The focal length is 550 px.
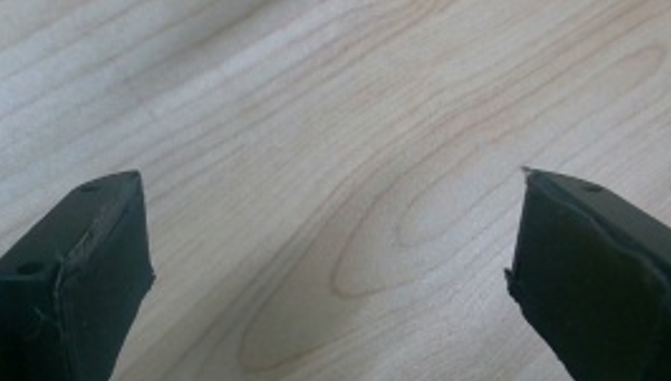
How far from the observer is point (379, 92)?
0.502 feet

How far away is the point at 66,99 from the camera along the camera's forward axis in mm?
135

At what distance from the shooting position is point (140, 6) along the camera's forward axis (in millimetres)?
144

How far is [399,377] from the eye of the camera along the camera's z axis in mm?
138

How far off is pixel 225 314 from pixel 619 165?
0.12 meters

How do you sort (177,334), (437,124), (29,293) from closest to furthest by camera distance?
1. (29,293)
2. (177,334)
3. (437,124)

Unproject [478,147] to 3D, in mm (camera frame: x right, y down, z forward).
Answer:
(39, -12, 156)

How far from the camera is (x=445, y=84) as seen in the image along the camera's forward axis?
0.16 m

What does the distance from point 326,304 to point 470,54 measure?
0.08 meters

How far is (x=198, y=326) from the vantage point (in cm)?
13.1

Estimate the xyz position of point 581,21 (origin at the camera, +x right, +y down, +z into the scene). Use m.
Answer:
(0.073, -0.050, 0.171)

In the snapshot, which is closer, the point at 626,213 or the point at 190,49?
the point at 626,213

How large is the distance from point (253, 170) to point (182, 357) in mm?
50

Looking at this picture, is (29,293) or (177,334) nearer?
(29,293)

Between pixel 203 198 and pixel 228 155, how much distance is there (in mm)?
13

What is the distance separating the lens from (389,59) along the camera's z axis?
156mm

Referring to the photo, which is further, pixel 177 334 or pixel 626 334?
pixel 177 334

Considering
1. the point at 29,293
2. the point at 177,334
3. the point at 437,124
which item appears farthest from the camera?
the point at 437,124

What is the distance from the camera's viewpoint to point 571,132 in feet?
0.53

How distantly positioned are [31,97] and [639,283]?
13.6cm

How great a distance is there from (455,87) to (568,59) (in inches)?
1.46

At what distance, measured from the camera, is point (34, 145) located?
131mm

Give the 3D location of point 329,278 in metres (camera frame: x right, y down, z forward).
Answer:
(-0.002, 0.023, 0.140)
